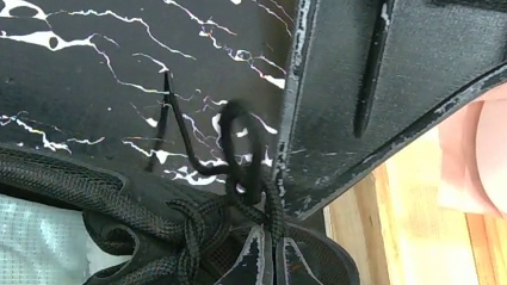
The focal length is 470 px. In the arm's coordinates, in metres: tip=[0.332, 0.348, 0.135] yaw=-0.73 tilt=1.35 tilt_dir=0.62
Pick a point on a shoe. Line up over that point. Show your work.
Shoe: at (10, 234)
Going straight down, the gripper lands at: (231, 257)
Offset right in the picture: about -0.058 m
Offset up in the picture: about 0.008 m
Picture right, in the arm's axes = (cos(yaw), sin(yaw)) = (cos(-0.73), sin(-0.73)) = (0.745, -0.667)
Picture up, in the arm's axes = (-sin(yaw), cos(yaw)) = (0.667, 0.745)
Move = offset right * picture right + offset up * picture up = -0.058 * (0.745, -0.667) + 0.008 * (0.667, 0.745) = (-0.038, 0.045) m
Goal = tip + move = (0.332, 0.348) + (-0.038, 0.045) = (0.294, 0.393) m
Length of the move = sqrt((-0.038)^2 + 0.045^2) = 0.059 m
Lined up to begin with (within 0.02 m)? 0.059 >= 0.02, so no
